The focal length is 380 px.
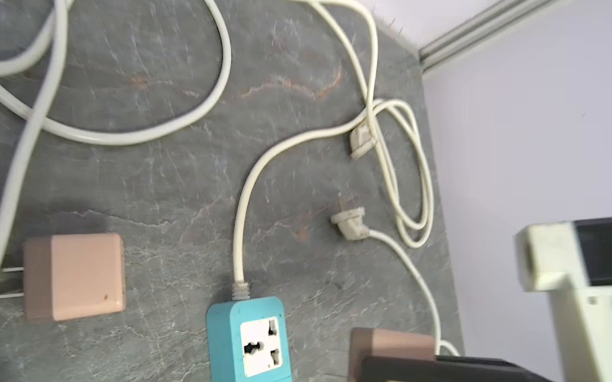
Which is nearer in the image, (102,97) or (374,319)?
(102,97)

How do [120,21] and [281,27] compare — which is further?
[281,27]

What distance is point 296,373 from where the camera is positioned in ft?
1.034

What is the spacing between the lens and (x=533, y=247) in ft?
0.622

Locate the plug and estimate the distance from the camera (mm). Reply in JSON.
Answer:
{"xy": [409, 344], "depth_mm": 195}

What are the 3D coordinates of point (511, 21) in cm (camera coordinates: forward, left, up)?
(61.9, -31.8, 24.4)

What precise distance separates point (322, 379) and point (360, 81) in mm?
333

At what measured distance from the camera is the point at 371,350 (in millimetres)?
194

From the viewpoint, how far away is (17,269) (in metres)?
0.195

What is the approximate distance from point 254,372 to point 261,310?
39mm

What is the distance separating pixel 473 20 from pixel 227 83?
1.612 ft

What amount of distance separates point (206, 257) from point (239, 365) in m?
0.079

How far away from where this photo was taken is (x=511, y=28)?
62.5cm

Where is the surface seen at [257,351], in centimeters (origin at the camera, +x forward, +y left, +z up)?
(25.9, 3.4, -10.6)

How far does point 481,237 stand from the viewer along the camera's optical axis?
0.602 metres

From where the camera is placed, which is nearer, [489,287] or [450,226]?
[489,287]

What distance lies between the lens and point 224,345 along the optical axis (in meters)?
0.251

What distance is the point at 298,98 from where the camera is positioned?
1.351ft
